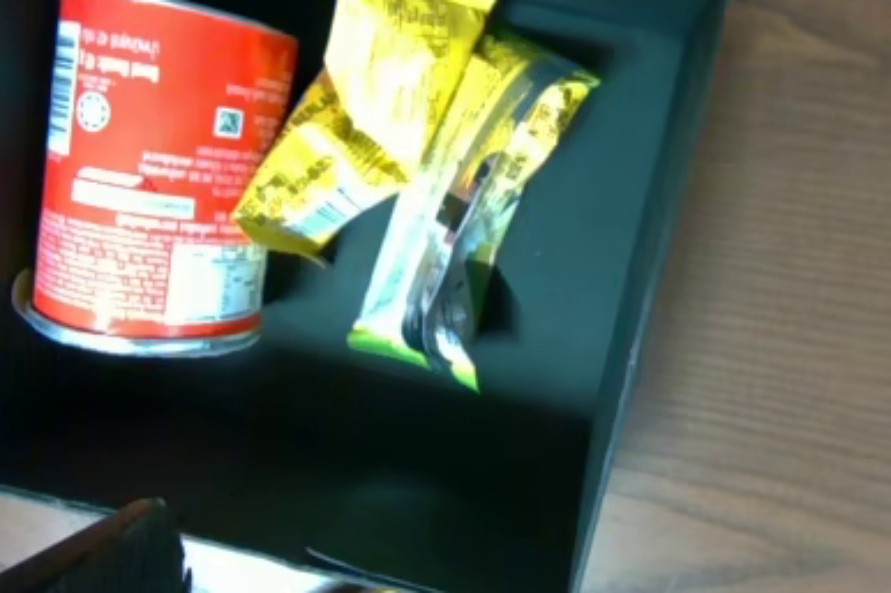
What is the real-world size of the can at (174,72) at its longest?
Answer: Approx. 9.9 cm.
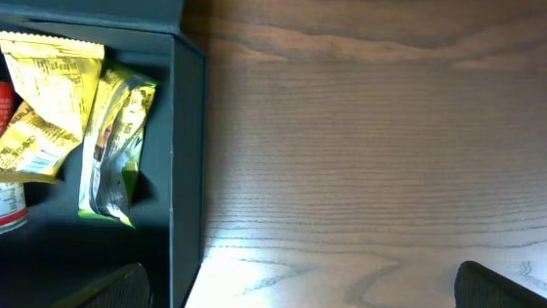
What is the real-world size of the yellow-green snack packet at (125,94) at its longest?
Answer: Approx. 11.0 cm.
